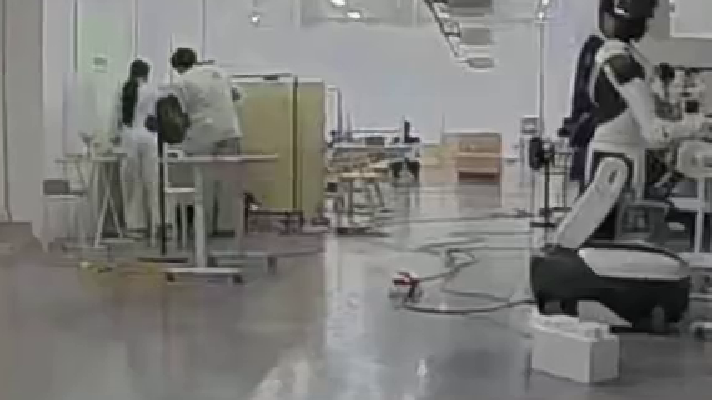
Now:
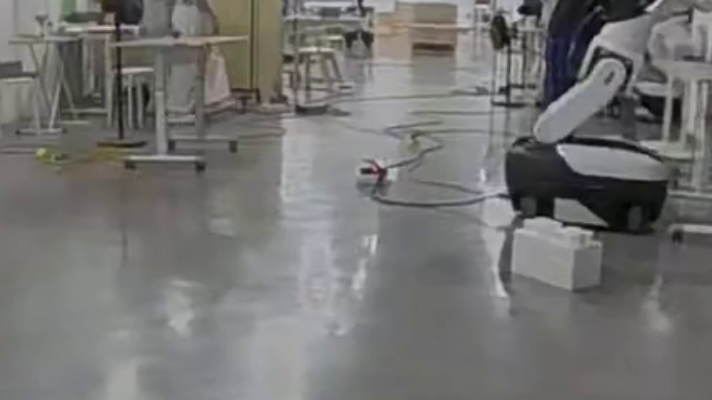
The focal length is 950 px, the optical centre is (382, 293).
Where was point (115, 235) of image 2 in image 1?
[154, 340]
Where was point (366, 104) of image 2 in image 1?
[408, 227]
